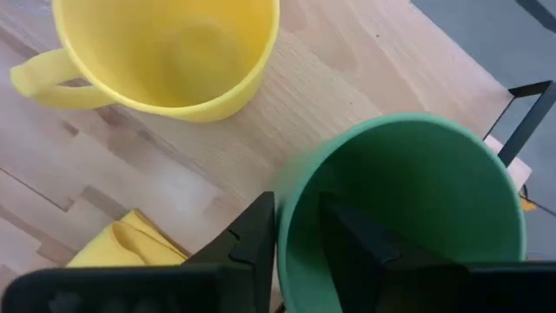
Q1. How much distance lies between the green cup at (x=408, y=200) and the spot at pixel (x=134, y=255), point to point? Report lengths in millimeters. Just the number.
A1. 318

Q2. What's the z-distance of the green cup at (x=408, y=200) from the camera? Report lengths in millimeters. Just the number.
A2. 155

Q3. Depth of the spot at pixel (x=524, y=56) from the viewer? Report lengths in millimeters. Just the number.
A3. 1138

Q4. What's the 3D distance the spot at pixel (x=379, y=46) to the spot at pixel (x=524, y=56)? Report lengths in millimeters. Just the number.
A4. 1339

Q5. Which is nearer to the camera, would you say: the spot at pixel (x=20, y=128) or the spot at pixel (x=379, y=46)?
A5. spot at pixel (x=379, y=46)

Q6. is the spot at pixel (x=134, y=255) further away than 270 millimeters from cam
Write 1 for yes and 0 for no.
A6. 1

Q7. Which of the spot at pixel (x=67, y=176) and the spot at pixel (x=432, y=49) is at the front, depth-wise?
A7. spot at pixel (x=432, y=49)

